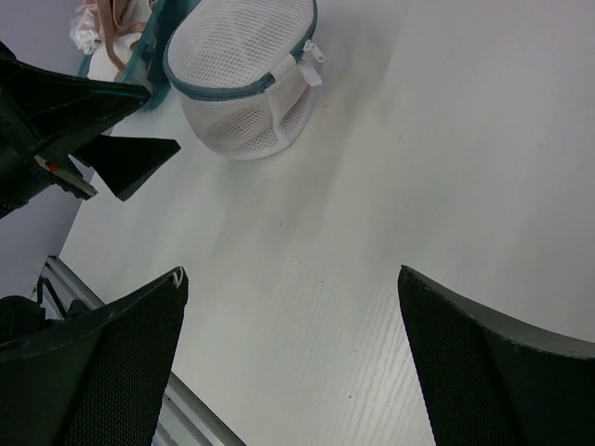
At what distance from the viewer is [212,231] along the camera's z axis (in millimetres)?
452

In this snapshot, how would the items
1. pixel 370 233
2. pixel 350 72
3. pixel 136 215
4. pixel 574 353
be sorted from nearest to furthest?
pixel 574 353, pixel 370 233, pixel 350 72, pixel 136 215

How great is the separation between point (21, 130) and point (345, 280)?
0.262m

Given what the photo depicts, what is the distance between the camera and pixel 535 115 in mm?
263

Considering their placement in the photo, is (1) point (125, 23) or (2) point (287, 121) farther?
(1) point (125, 23)

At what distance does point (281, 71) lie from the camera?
1.013 feet

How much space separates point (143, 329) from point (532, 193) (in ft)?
0.851

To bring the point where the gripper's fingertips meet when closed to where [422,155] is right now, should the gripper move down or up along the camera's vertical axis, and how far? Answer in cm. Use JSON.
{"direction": "up", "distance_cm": 7.9}

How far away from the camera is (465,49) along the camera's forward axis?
0.312 meters

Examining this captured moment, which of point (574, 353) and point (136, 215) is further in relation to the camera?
point (136, 215)

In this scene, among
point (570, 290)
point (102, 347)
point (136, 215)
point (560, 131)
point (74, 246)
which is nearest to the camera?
point (102, 347)

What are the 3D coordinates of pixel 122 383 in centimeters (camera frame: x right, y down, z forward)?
(-4.5, 4.1, 9.3)

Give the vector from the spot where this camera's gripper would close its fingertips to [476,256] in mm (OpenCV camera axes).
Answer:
(132, 3, 112)

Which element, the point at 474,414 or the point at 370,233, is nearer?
the point at 474,414

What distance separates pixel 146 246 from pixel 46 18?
0.500 m

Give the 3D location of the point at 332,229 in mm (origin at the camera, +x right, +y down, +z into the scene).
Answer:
(34, 6, 344)

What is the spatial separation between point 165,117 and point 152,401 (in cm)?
58.2

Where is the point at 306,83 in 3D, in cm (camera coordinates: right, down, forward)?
(1.0, -13.9, 35.8)

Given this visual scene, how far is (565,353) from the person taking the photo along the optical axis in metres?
0.063

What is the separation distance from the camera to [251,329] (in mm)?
370

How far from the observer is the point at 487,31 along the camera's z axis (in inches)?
11.97

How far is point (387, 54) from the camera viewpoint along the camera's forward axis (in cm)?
36.3

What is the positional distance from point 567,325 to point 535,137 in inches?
5.16

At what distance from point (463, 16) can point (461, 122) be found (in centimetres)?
10.7

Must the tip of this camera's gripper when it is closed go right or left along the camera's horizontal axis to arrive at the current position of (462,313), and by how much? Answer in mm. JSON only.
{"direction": "right", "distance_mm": 46}

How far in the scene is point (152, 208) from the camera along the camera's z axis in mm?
555

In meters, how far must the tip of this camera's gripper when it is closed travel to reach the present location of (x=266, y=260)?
0.237
